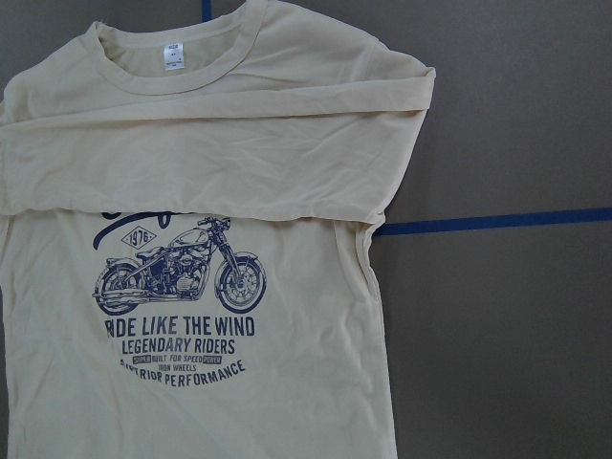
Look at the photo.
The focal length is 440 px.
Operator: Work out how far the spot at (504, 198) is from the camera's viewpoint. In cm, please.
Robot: 35.6 centimeters.
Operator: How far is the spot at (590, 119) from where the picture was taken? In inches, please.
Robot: 13.6 inches.
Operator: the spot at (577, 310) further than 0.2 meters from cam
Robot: Yes.
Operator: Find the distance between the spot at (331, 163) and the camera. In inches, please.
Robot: 15.1 inches.
